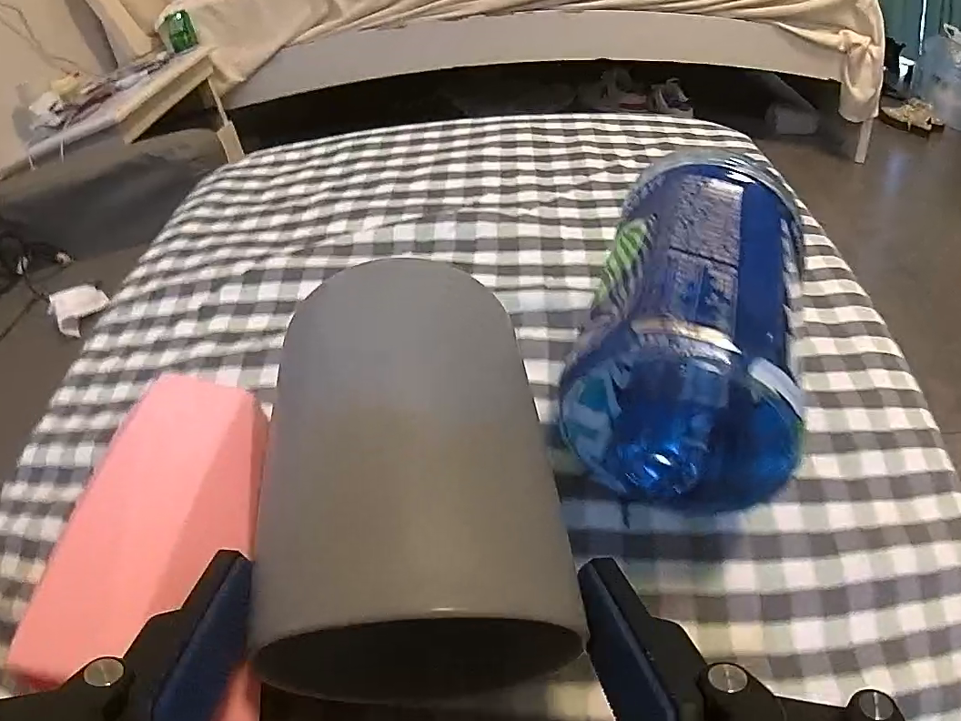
If a robot asked for the item further right, in the camera's view, chose wrongly, which did it take, the smooth grey cup or the blue bottle near column 682, row 405? Answer: The smooth grey cup
Which direction, right or left from the camera's perspective, does the blue bottle near column 682, row 405 travel if someone pushes it directly toward the smooth grey cup? Answer: Left
If you slide a card upward over the picture from the bottom, which of the blue bottle near column 682, row 405 or the smooth grey cup disappears later? Answer: The blue bottle
Sorting the blue bottle near column 682, row 405 and the smooth grey cup by pixel row counted from the top, largest first, which ends up first in the list: the smooth grey cup or the blue bottle near column 682, row 405? Answer: The smooth grey cup
